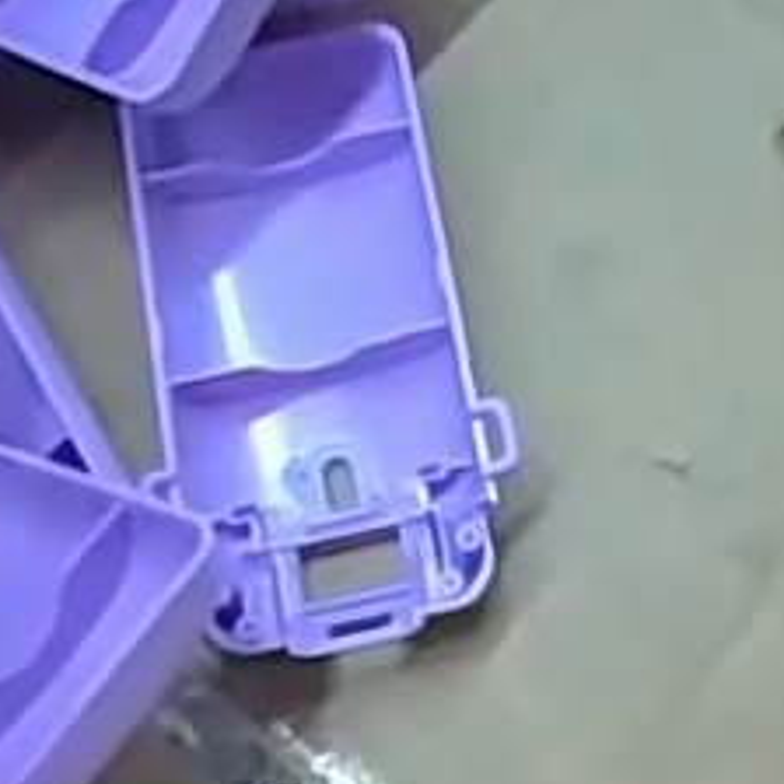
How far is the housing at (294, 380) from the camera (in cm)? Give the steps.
Edge pixels: (246, 53), (414, 635)
Physical size ~ 9.0 cm
Apparent size = sqrt((414 - 246)**2 + (635 - 53)**2) = 606 px
Focal length ~ 2060 px
Depth = focal length * physical size / apparent size = 2060 * 9.0 / 606 = 30.6 cm
